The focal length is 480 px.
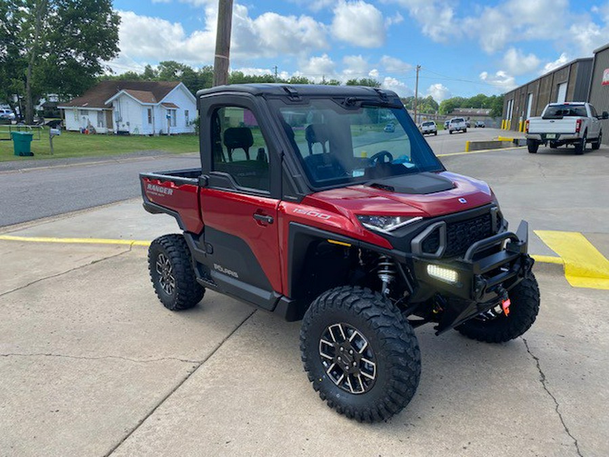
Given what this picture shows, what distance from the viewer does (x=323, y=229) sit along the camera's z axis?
9.71ft

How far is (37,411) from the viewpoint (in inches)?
120

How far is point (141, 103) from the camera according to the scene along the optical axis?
44.9 metres

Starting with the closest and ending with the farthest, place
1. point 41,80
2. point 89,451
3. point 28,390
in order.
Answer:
1. point 89,451
2. point 28,390
3. point 41,80

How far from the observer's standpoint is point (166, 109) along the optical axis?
158ft

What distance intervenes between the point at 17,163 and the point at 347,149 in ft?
64.3

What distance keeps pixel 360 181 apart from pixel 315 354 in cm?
122

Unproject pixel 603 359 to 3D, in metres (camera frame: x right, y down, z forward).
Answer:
(2.31, 1.01, 3.70)

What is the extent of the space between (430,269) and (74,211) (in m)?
8.96

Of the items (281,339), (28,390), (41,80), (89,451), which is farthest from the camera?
(41,80)

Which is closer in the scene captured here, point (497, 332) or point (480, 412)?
point (480, 412)

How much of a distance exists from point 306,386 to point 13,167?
18.5 m

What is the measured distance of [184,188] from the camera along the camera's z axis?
4.15m

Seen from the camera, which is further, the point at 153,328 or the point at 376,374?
the point at 153,328

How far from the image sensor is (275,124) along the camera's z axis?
3.24 m

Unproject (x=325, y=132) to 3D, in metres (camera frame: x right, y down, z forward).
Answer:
(0.15, -0.68, 3.39)

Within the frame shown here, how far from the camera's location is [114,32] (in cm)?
4962

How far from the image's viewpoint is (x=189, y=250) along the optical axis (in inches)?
170

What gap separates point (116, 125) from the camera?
46.3 metres

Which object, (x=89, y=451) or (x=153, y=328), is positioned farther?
(x=153, y=328)

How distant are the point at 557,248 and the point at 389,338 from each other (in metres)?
4.44

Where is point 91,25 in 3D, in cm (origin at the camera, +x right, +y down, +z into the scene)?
(-2109, -2012, 4750)

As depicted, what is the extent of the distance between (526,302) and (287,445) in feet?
6.94
